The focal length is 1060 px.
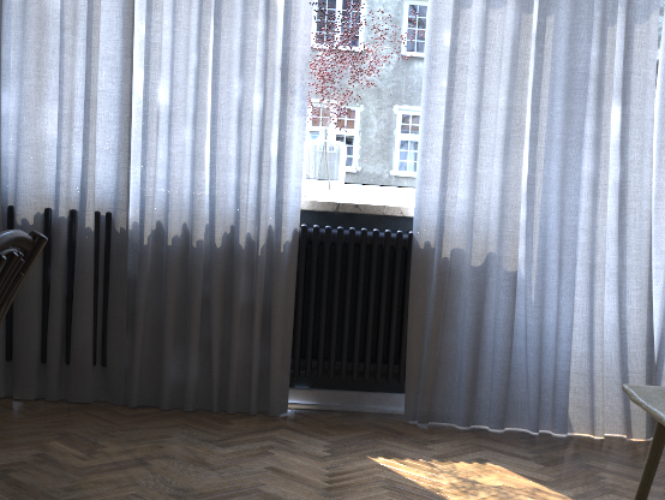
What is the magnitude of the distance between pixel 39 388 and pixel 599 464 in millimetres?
2151

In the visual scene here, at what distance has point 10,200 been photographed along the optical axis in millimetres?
4136

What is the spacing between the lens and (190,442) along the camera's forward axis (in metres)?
3.63

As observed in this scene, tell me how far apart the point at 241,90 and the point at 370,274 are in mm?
839

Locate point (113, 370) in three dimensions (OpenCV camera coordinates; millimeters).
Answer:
(-845, 468, 4135)

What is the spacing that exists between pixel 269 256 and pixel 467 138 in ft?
2.88

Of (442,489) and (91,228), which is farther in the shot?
(91,228)

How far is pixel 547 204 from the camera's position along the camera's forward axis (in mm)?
4051

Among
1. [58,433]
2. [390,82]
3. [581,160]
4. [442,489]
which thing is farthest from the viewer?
[390,82]

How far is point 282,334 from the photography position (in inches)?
161

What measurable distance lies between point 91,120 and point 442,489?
192 cm

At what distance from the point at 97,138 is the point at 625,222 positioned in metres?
2.02

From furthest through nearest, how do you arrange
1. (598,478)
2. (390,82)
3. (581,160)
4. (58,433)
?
(390,82), (581,160), (58,433), (598,478)

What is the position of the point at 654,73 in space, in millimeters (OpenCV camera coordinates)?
(1219, -663, 4030)

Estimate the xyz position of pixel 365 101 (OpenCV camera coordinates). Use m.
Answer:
(0.14, -0.61, 4.44)

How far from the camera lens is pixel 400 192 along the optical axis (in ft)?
14.6

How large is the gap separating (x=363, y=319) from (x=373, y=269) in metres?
0.27

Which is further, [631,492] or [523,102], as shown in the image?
[523,102]

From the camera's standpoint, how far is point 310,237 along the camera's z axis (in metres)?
4.15

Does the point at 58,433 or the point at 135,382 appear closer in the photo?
the point at 58,433

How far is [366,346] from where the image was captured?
4.14 m

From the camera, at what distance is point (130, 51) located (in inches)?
159

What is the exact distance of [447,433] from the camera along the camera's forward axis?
13.1 feet
